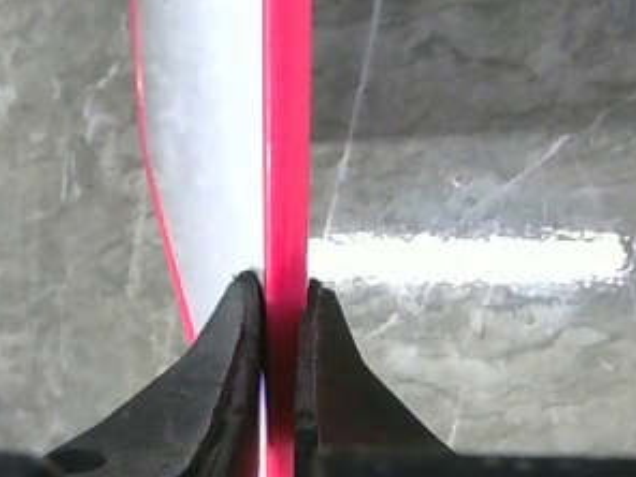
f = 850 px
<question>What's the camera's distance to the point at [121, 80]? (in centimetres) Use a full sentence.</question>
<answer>The camera depth at the point at [121, 80] is 40.2 cm.</answer>
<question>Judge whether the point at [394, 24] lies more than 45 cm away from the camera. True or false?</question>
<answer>false</answer>
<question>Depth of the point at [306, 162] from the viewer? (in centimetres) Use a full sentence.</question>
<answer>The point at [306, 162] lies at roughly 12.0 cm from the camera.</answer>
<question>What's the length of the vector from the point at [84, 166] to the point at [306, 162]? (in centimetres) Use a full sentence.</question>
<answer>Measured in 3D, the distance from the point at [84, 166] to the point at [306, 162] is 33.4 cm.</answer>
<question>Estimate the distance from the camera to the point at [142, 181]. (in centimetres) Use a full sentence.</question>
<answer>The point at [142, 181] appears at a camera distance of 41.2 cm.</answer>
